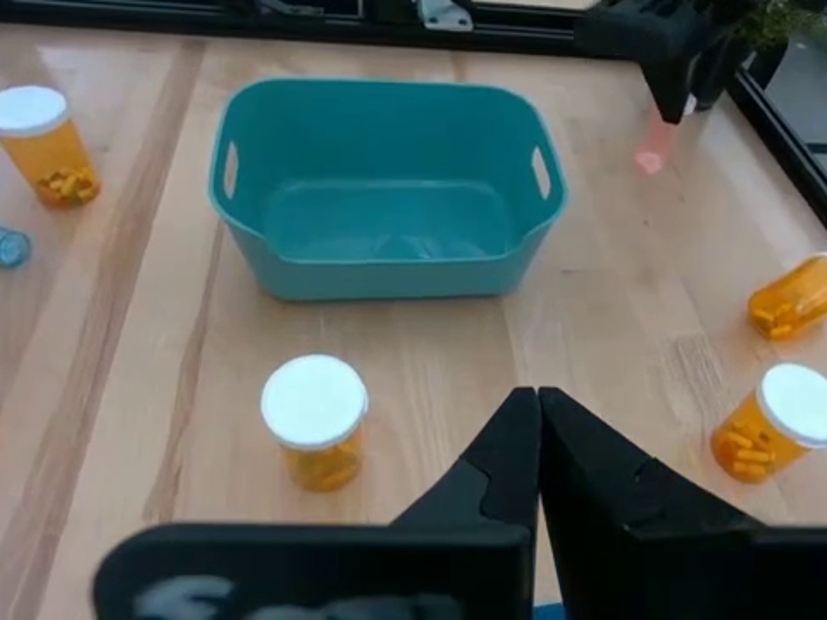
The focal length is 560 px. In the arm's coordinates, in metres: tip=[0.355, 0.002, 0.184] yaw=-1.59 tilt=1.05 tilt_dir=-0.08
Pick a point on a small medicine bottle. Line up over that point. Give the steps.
Small medicine bottle: pixel (314, 390)
Where the gripper would land: (456, 616)
Offset right in the picture ≈ -0.071 m
Offset up in the picture ≈ 0.076 m
Picture right, in the arm's axes = (cos(yaw), sin(yaw)) = (cos(-1.59), sin(-1.59)) = (-0.019, -1.000)
Picture up, in the arm's axes = (-sin(yaw), cos(yaw)) = (1.000, -0.019)
Move = offset right × picture right + offset up × picture up = -0.071 × (-0.019, -1.000) + 0.076 × (1.000, -0.019) = (0.077, 0.070) m
New position = tip + move = (0.355, 0.002) + (0.077, 0.070) = (0.432, 0.072) m
Distance to move = √(0.077² + 0.070²) = 0.104 m
Lined up before moving (within 0.02 m)? 0.104 ≥ 0.02, so no
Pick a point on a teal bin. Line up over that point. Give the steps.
Teal bin: pixel (386, 186)
Where the gripper would land: (456, 616)
Offset right in the picture ≈ -0.064 m
Offset up in the picture ≈ 0.295 m
Picture right, in the arm's axes = (cos(yaw), sin(yaw)) = (cos(-1.59), sin(-1.59)) = (-0.019, -1.000)
Picture up, in the arm's axes = (-sin(yaw), cos(yaw)) = (1.000, -0.019)
Move = offset right × picture right + offset up × picture up = -0.064 × (-0.019, -1.000) + 0.295 × (1.000, -0.019) = (0.296, 0.058) m
New position = tip + move = (0.355, 0.002) + (0.296, 0.058) = (0.651, 0.060) m
Distance to move = √(0.296² + 0.058²) = 0.302 m
Lined up before moving (within 0.02 m)? 0.302 ≥ 0.02, so no
